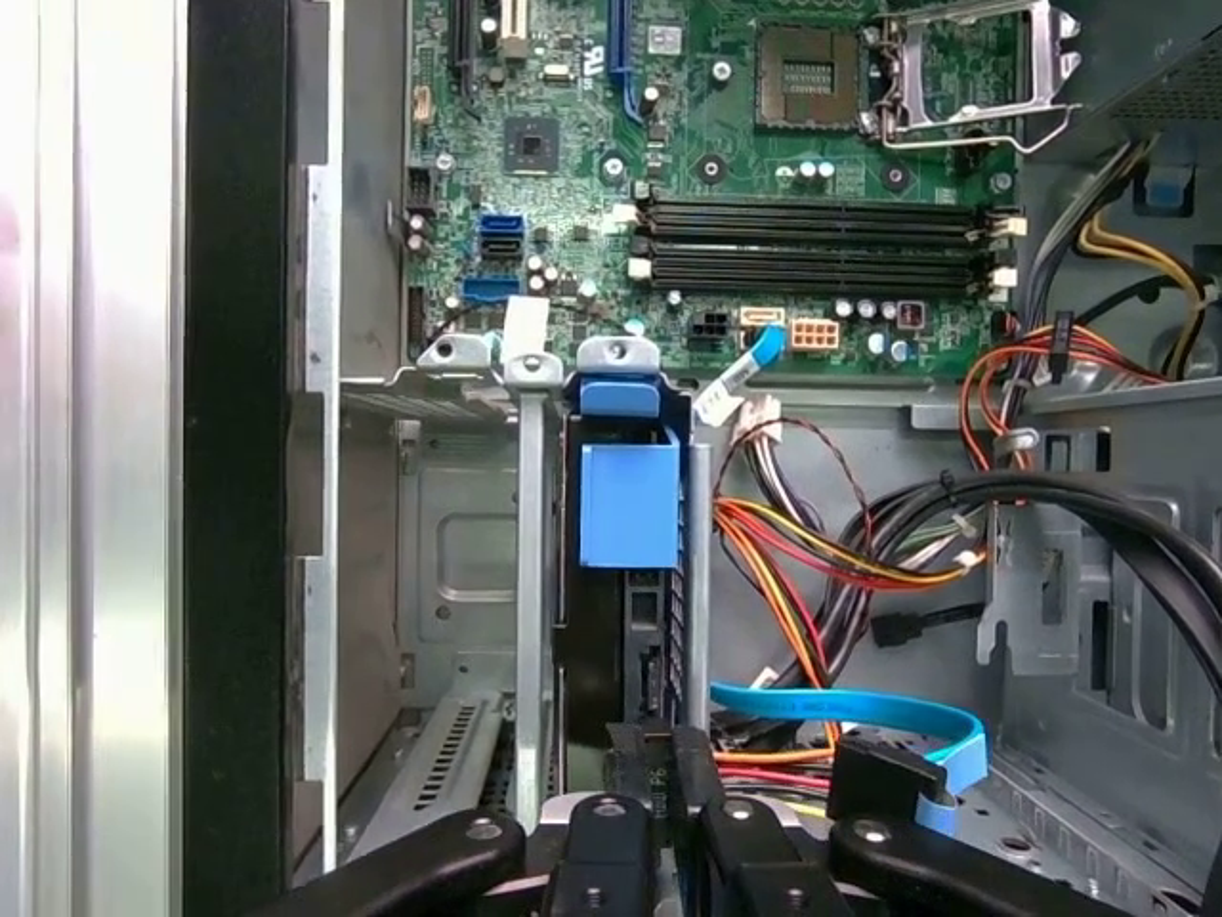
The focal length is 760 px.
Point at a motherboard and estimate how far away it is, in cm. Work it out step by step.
Position in the image: (655, 167)
Edges: (407, 188), (1012, 188)
Apparent size = 1012 − 407 = 605 px
True size ≈ 24.1 cm
Distance from the camera = focal length × true size ÷ apparent size = 760 × 24.1 ÷ 605 = 30.3 cm
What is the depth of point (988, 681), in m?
0.32
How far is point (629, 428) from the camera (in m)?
0.16
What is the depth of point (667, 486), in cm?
16.0
